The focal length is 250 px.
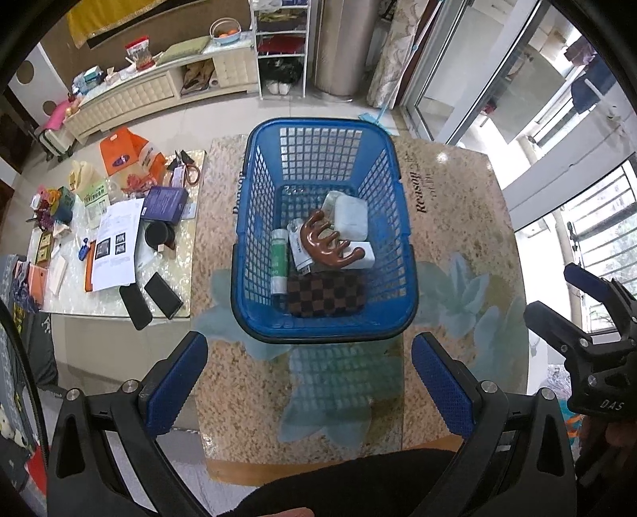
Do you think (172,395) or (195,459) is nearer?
(172,395)

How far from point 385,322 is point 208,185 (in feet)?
1.168

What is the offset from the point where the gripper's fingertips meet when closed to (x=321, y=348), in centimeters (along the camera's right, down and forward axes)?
(1.0, 8.3, 19.9)

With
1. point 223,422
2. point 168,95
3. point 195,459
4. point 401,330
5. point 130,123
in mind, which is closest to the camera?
point 401,330

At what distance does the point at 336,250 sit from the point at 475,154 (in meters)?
0.453

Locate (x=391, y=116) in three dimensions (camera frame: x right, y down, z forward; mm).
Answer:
(526, -1016, 1396)

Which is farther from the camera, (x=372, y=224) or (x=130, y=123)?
(x=130, y=123)

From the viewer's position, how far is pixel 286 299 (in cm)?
32.9

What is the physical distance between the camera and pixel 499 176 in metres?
1.377

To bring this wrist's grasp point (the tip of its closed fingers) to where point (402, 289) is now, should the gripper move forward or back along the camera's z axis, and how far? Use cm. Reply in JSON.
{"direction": "forward", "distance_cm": 11.0}

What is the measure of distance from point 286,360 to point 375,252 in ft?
0.634

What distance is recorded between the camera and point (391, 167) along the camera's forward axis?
0.264m

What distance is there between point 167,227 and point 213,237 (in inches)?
14.77

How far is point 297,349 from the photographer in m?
0.328

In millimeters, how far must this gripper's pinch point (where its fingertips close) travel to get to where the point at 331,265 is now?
177

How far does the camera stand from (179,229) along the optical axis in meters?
0.647

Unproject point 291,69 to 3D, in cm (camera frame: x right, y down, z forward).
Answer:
(-14.9, -127.8, 122.2)

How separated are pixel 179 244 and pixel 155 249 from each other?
3.07 inches

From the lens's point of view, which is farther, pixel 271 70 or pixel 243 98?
pixel 243 98

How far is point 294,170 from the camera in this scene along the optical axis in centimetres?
36.2

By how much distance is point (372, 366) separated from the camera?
0.327 meters

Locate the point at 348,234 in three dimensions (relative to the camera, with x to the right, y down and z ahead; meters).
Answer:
(0.045, -0.041, 0.325)

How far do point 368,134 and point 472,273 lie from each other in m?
0.295

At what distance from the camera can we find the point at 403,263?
0.788 feet

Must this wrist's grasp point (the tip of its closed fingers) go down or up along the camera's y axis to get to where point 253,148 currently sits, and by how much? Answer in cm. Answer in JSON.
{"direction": "up", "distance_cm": 17.0}

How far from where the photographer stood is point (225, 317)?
33.2 centimetres

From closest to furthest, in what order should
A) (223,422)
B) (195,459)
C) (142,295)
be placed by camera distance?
(223,422) < (142,295) < (195,459)
